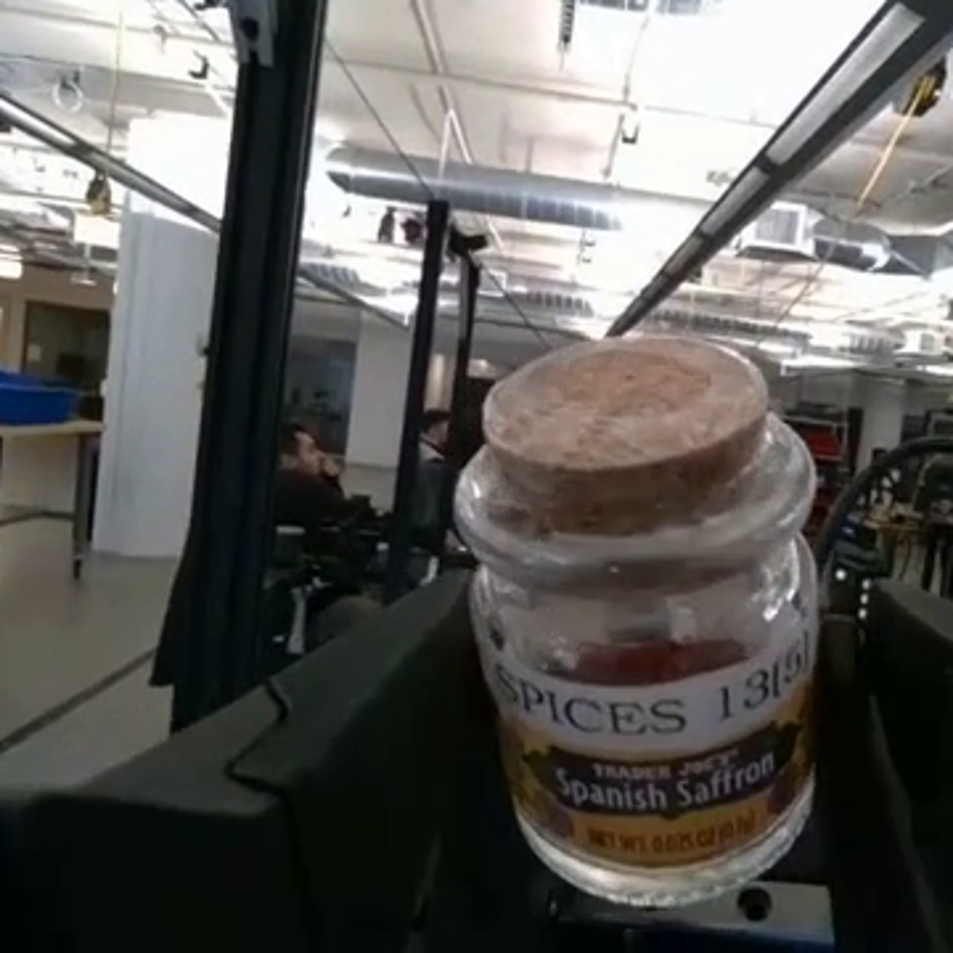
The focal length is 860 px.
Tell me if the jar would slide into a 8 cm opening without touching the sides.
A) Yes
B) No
A)
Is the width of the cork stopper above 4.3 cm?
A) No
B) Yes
A)
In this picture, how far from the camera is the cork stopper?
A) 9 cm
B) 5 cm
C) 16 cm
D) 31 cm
A)
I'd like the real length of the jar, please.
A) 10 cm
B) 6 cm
B)
